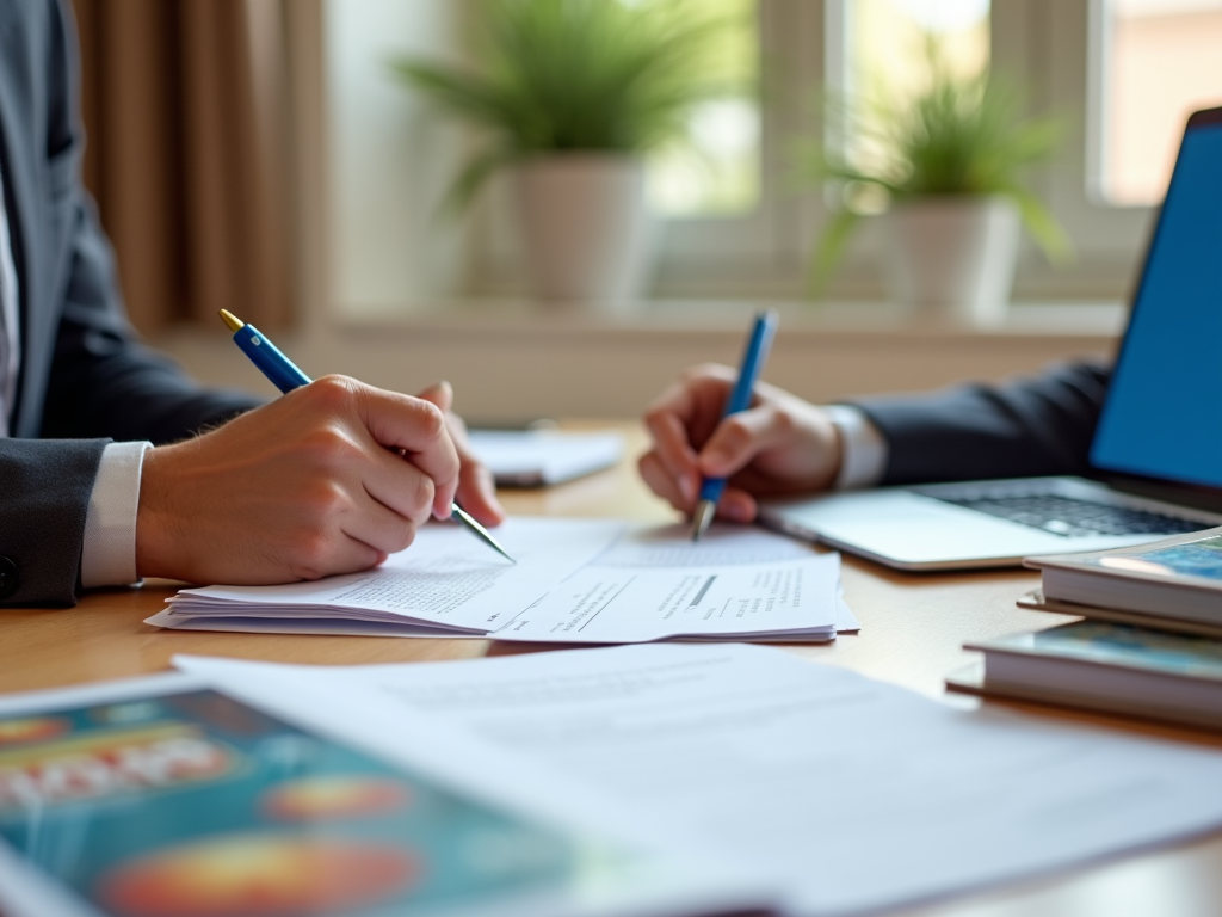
Q1. How far is the blue ballpoint pen seen at (x=300, y=377) away from point (x=666, y=482)? Tell me briefly.
A1. 177 mm or so.

Q2. camera to the blue ballpoint pen seen at (x=300, y=377) distance pls
Answer in a sentence.
A2. That's 763 mm.

Q3. Can you measure point (x=761, y=762) to point (x=94, y=594)? Tell me briefly.
A3. Straight line: 286 mm.

